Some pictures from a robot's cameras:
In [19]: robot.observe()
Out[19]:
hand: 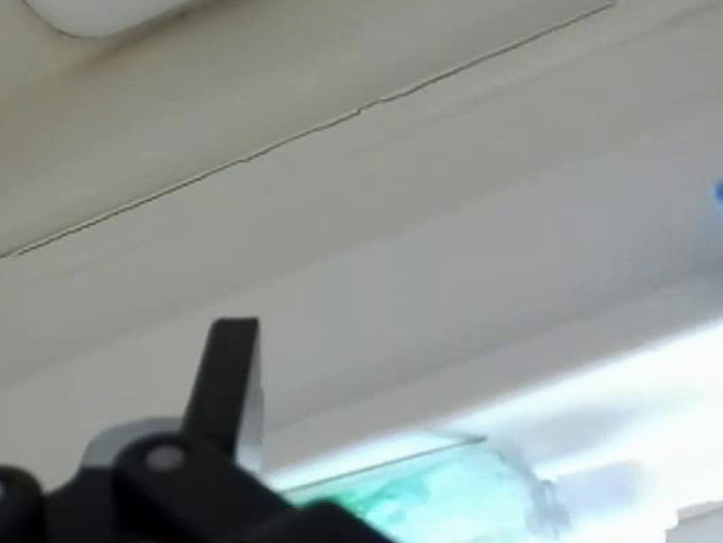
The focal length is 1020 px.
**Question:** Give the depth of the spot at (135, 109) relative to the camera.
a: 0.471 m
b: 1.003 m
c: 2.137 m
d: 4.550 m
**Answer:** a: 0.471 m

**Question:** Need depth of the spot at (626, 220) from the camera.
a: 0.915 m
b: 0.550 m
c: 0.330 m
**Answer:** c: 0.330 m

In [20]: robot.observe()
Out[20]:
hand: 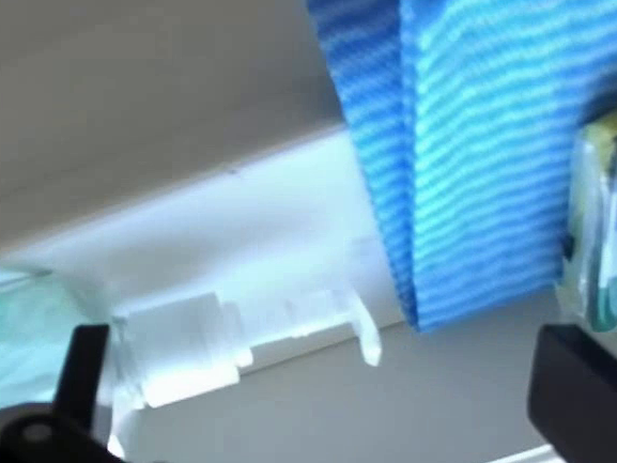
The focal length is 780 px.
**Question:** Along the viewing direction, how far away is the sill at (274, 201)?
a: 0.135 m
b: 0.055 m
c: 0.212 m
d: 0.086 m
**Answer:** c: 0.212 m

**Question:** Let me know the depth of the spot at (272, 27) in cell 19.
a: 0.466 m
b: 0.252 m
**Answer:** a: 0.466 m

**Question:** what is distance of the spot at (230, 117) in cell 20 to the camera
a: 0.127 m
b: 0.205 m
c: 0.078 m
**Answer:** b: 0.205 m

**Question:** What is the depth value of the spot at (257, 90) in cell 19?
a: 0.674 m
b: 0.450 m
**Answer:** b: 0.450 m

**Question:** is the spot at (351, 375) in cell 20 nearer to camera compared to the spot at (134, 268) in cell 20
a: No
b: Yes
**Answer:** a: No

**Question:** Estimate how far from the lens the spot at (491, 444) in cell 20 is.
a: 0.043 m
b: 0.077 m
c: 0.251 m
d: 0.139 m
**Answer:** c: 0.251 m

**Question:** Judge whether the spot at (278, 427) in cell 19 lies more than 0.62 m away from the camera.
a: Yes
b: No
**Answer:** b: No

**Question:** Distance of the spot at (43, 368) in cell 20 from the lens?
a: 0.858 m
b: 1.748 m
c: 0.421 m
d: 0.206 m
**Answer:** d: 0.206 m

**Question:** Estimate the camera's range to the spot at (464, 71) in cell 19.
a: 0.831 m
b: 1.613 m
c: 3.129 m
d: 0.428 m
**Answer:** d: 0.428 m

